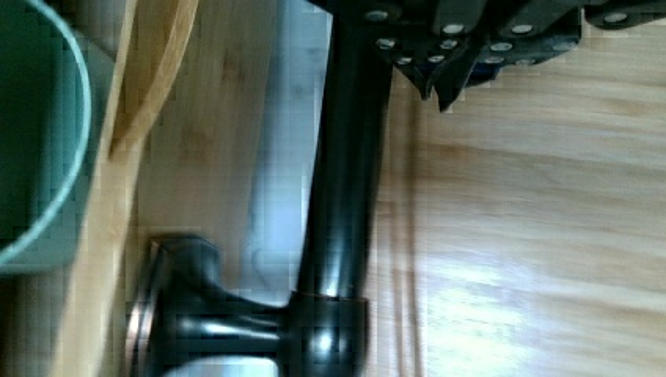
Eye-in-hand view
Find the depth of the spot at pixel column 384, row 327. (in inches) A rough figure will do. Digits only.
8

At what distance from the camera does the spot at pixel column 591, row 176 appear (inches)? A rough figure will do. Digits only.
8

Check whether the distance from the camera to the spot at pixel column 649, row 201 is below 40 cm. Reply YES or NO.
YES

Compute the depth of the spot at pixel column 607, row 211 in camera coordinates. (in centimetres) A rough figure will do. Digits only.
20

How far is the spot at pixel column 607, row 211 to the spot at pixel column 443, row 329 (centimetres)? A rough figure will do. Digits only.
8

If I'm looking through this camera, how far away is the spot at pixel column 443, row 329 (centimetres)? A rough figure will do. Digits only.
20

